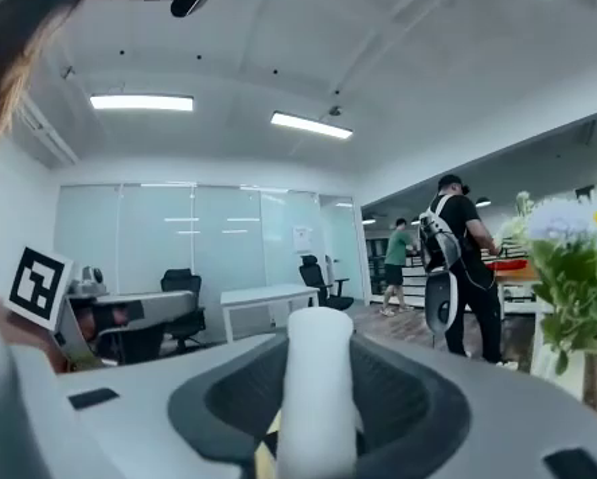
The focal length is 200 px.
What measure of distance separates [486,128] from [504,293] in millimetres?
2127

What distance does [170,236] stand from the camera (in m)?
2.64

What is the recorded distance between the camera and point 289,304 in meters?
2.81

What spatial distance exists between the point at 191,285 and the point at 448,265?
2.62m

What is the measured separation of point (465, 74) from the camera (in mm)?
1806

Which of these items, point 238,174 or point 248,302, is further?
point 238,174

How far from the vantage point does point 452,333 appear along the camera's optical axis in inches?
46.68

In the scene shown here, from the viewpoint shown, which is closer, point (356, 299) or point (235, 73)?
point (235, 73)

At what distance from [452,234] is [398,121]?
290.3 centimetres

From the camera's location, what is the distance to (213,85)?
2306 millimetres

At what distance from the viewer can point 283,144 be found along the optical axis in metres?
3.60

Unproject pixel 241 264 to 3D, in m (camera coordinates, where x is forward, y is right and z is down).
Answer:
(2.961, -0.846, 0.367)

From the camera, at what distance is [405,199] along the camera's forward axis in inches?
205.77

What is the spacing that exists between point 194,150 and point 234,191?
98.0cm

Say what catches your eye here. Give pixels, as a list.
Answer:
- white cylinder (319, 411)

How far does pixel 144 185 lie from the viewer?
258.2 centimetres

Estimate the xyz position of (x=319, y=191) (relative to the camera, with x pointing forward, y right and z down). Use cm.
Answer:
(370.4, 38.2, -89.4)

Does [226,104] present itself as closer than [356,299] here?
Yes
